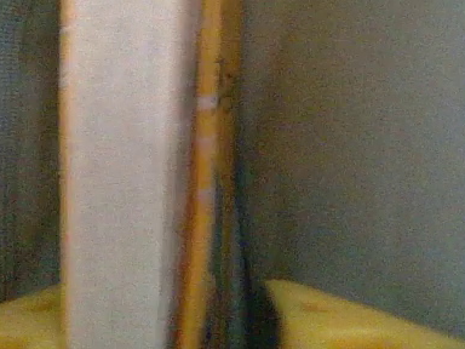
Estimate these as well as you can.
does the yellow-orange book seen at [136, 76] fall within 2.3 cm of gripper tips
no

